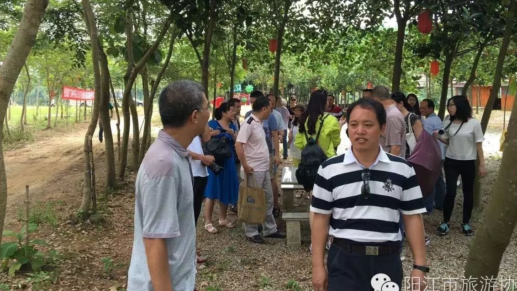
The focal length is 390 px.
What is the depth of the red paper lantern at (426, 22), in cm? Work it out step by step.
Edge pixels: (425, 9), (425, 34)
Physical size ≈ 32.6 cm
Size in the image = 34 − 9 = 25 px
Depth = focal length × physical size / size in the image = 390 × 32.6 / 25 = 508.6 cm
